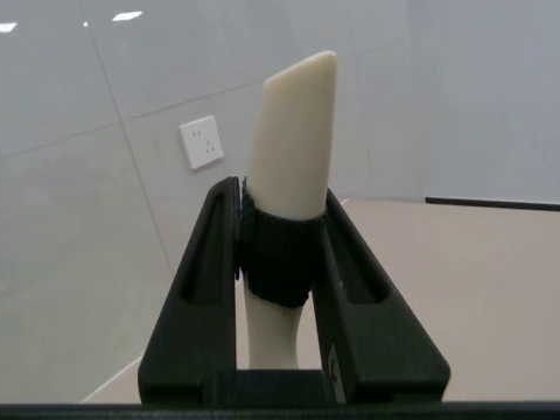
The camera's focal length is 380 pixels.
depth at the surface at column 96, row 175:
0.53 meters
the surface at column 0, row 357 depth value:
0.48 meters
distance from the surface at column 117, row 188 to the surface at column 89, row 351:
0.26 meters
